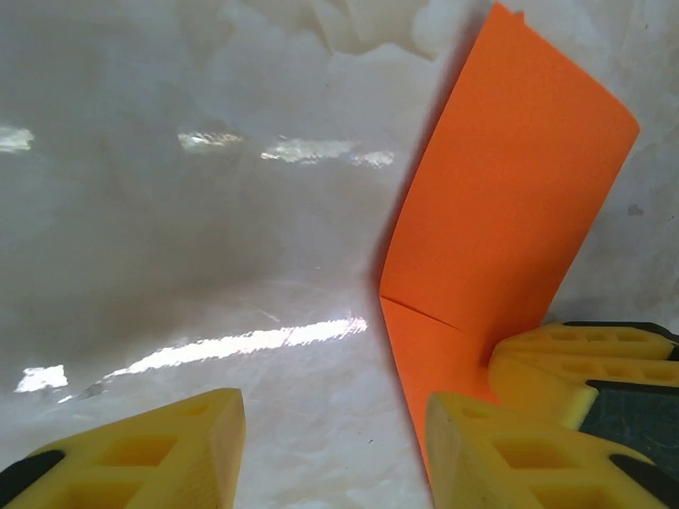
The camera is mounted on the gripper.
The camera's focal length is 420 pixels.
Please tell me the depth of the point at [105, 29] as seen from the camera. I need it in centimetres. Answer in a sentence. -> It's about 8.9 centimeters away.
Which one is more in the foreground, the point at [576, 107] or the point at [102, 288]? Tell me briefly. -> Closer: the point at [102, 288]
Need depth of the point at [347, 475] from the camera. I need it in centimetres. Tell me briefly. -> Around 15.7 centimeters.
